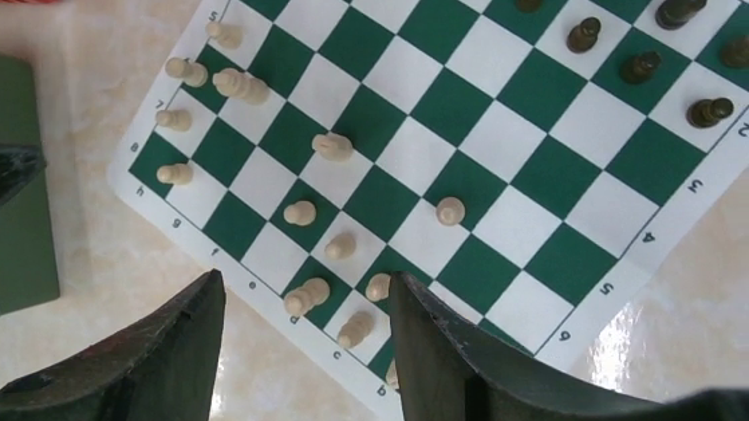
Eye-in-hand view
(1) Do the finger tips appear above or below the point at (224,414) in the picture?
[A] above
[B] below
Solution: [A] above
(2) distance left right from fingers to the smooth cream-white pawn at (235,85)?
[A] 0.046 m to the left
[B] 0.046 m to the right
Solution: [A] 0.046 m to the left
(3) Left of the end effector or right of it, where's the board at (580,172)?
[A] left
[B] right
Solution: [B] right
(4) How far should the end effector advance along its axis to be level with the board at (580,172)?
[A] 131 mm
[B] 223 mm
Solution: [A] 131 mm
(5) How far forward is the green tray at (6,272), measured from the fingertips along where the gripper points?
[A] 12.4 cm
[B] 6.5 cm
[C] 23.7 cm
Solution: [A] 12.4 cm
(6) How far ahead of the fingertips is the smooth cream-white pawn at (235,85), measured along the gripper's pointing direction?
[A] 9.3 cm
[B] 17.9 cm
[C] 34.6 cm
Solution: [B] 17.9 cm
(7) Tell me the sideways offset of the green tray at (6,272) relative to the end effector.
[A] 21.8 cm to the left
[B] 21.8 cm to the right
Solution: [A] 21.8 cm to the left
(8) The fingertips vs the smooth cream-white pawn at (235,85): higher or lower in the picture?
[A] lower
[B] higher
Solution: [A] lower
